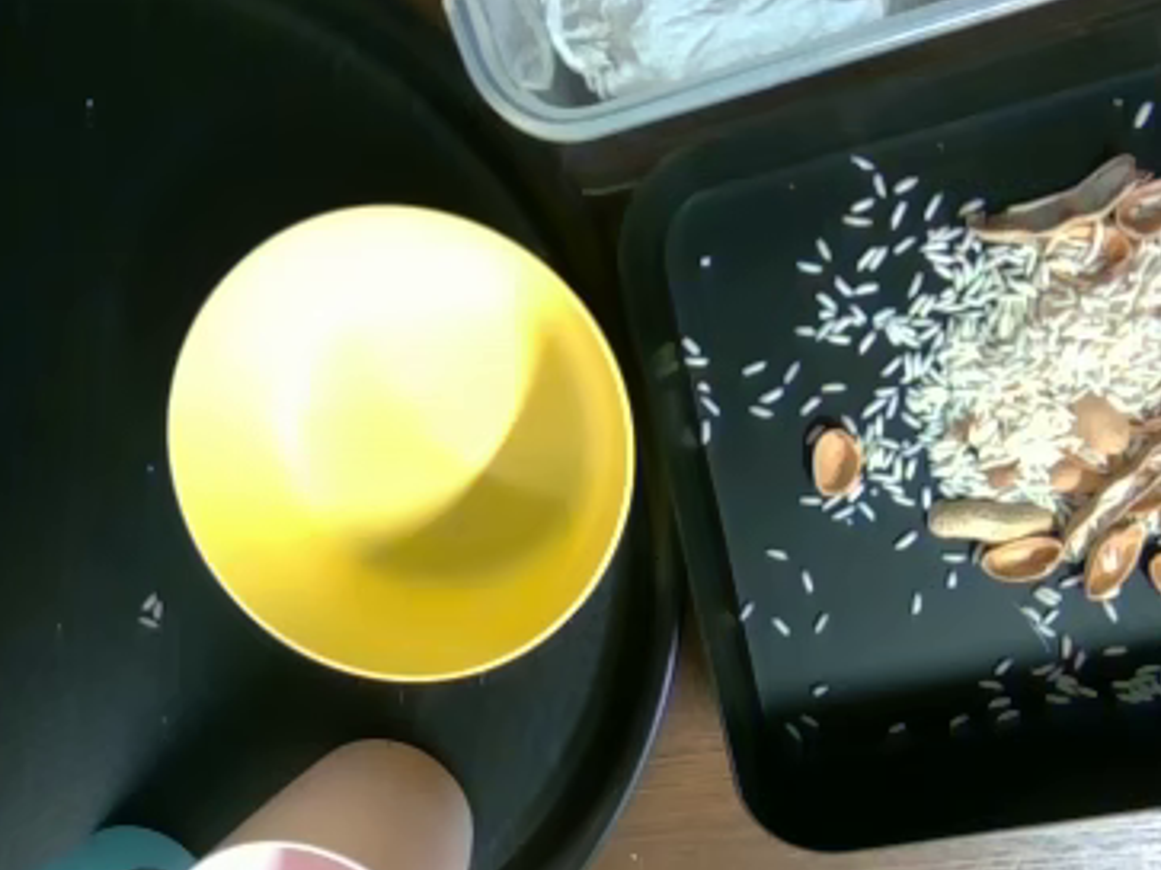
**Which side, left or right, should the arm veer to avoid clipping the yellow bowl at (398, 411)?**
Right

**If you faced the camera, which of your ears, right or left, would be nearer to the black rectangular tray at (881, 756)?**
Left

